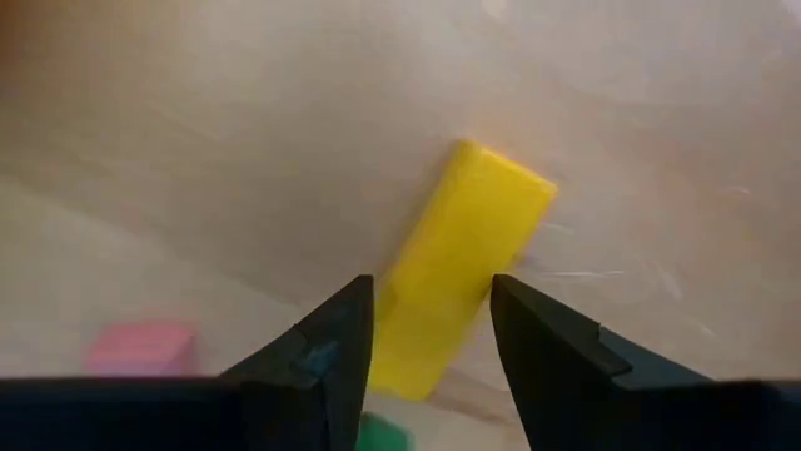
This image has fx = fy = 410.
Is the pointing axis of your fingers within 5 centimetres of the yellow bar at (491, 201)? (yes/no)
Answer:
yes
